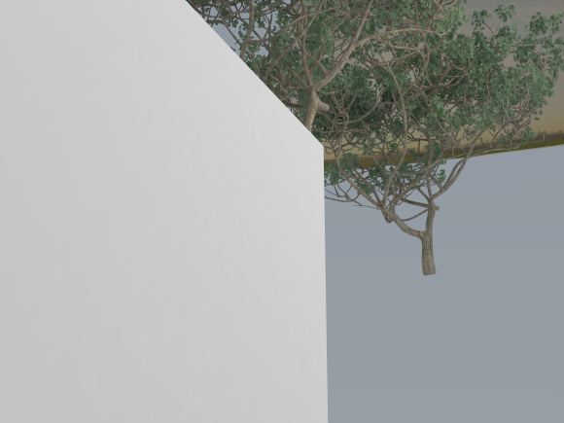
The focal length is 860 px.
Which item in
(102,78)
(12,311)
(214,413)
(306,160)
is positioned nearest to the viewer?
(12,311)

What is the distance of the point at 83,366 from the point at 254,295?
5.86ft

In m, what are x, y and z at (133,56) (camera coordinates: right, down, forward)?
(-0.48, -0.49, 2.79)

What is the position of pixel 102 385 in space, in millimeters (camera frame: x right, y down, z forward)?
(-517, 501, 2420)

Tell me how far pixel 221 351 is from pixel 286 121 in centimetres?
176

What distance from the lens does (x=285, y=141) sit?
482cm

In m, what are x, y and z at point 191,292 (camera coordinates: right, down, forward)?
(-0.34, 0.30, 3.19)

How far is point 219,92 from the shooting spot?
3672 millimetres

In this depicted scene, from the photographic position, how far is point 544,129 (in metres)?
18.4

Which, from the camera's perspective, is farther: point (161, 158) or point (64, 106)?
point (161, 158)

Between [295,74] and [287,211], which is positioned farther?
[295,74]

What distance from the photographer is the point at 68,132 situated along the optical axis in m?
2.32

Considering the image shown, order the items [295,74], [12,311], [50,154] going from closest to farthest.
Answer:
[12,311], [50,154], [295,74]

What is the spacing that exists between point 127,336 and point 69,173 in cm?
58

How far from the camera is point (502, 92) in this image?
42.7 feet

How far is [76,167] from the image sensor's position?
2352mm

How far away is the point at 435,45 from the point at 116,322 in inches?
431

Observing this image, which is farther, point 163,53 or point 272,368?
point 272,368

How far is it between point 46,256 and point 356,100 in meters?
12.5

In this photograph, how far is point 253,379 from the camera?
156 inches

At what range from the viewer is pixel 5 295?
196cm

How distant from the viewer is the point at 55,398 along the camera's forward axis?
84.8 inches

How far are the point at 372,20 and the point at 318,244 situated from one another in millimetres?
8058
